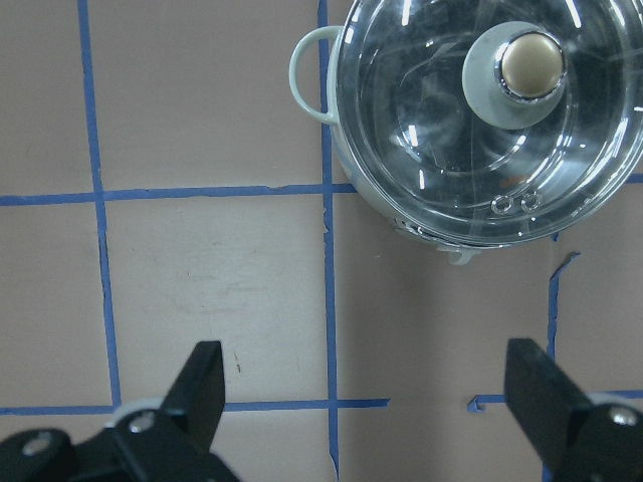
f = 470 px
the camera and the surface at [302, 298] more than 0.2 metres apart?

yes

